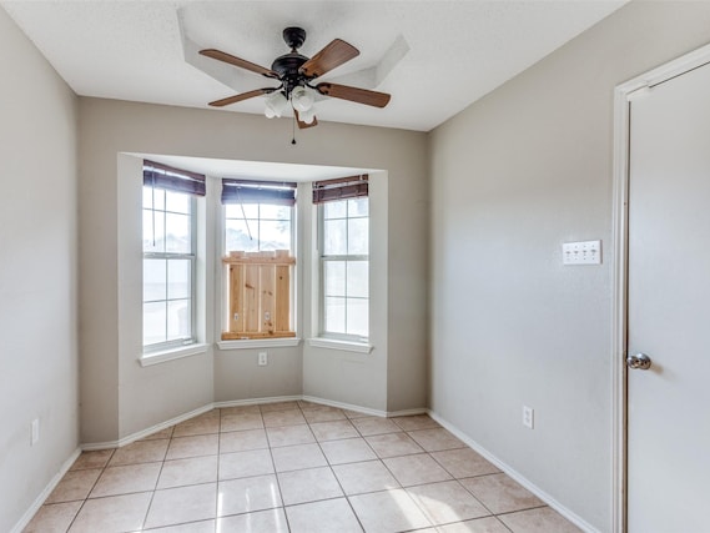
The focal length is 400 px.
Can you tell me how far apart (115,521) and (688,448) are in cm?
256

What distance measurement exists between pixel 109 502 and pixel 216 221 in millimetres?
2209

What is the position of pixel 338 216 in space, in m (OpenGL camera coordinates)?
(-0.15, 0.47, -3.75)

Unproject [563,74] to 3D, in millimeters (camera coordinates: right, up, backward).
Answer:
(1086, 1003, -2126)

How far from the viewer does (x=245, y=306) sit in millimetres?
3656

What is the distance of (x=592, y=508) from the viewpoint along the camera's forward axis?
6.39ft

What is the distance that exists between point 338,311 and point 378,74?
2063 mm

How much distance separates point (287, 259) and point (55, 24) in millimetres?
2298

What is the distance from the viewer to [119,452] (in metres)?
2.68

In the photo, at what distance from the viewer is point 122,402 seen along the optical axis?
9.16 feet

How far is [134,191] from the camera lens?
2.88 metres

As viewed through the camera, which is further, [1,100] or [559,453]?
[559,453]

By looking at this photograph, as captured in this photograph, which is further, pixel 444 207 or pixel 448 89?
pixel 444 207

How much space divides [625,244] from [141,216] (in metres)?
3.00

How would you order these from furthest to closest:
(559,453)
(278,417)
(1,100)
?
(278,417) → (559,453) → (1,100)

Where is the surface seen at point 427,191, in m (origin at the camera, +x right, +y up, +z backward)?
(0.62, 0.64, -3.47)

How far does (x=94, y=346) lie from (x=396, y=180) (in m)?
2.58

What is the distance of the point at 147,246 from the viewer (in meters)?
3.07

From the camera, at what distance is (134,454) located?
2.65 meters

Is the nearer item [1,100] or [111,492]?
[1,100]

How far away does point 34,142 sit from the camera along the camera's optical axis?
6.76 feet

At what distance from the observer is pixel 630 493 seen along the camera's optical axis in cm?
179

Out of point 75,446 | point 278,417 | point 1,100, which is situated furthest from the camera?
point 278,417
